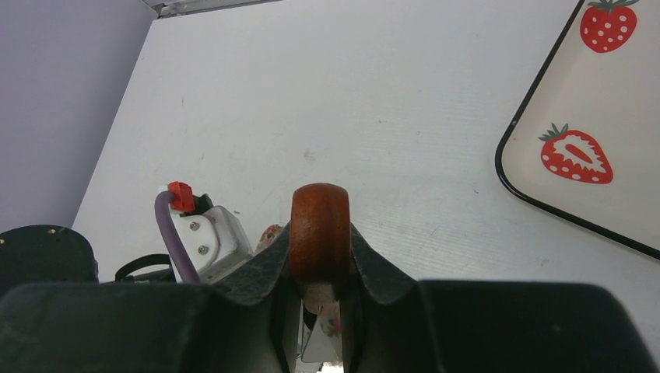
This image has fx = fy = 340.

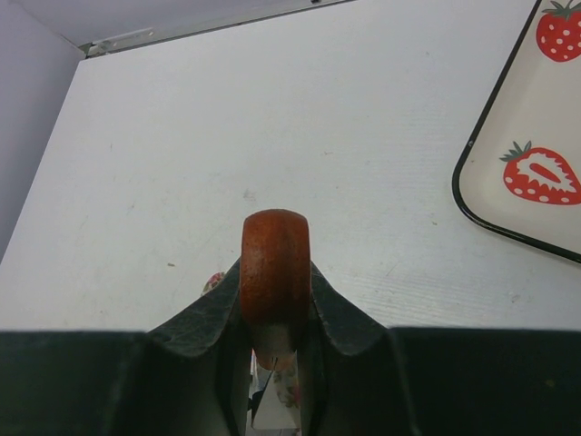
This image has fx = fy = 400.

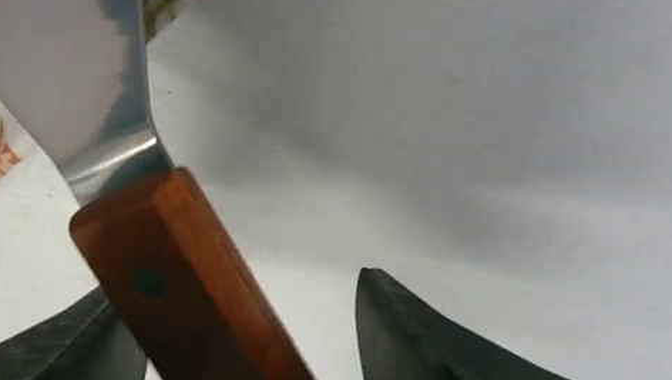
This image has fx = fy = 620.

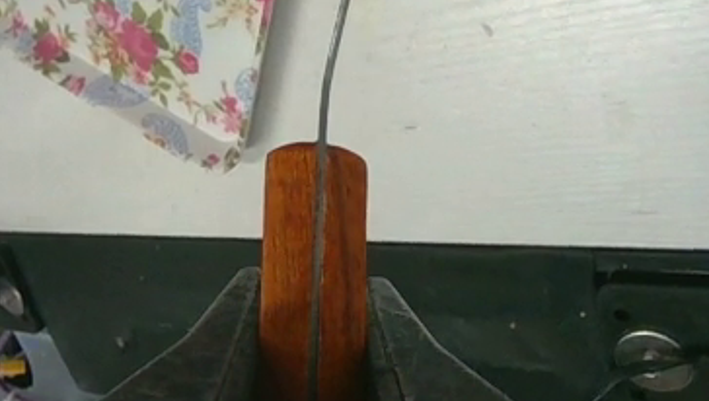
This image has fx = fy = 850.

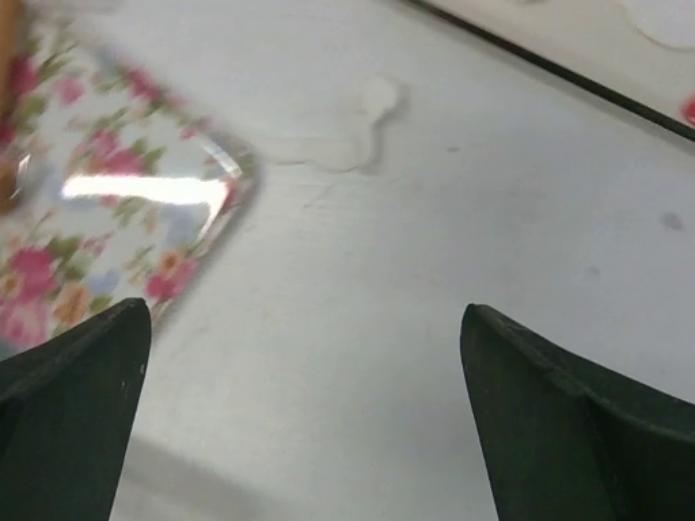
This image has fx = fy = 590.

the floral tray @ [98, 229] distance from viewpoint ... 14 inches
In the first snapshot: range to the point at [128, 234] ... 22 inches
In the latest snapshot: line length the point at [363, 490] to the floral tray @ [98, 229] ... 9 inches
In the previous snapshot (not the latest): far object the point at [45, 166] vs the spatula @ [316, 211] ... the point at [45, 166]
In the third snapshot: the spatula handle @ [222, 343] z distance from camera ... 4 inches
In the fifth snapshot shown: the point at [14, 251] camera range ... 14 inches
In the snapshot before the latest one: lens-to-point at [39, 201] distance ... 21 inches
